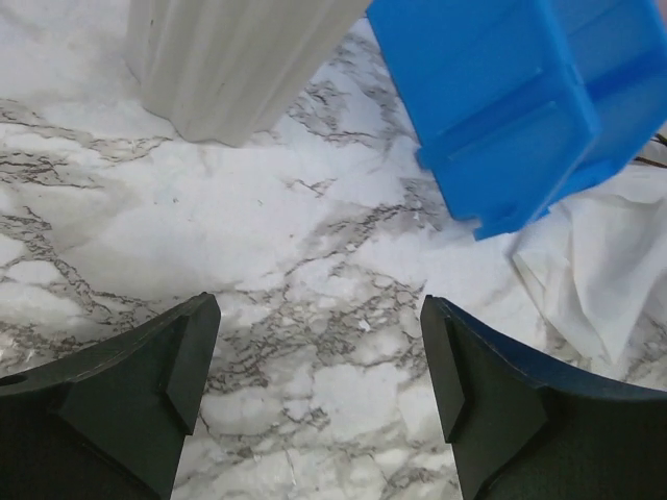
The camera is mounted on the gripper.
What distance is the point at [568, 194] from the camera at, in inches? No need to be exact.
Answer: 11in.
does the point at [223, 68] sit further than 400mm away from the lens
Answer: No.
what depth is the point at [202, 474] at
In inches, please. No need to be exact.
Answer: 7in.
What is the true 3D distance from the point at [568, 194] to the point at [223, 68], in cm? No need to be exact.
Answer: 24cm.
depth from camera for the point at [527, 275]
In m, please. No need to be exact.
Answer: 0.32m.
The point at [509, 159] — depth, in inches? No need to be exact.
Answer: 9in.
